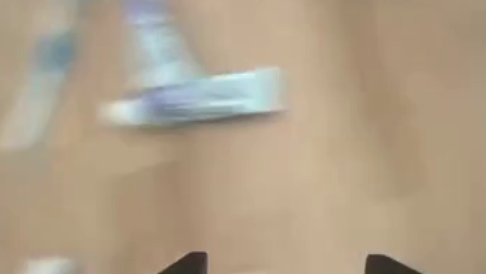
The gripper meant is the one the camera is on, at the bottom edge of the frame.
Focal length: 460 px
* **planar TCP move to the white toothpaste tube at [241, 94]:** Left: 1.6 cm and up: 1.3 cm
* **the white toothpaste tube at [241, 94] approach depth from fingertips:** 18.0 cm
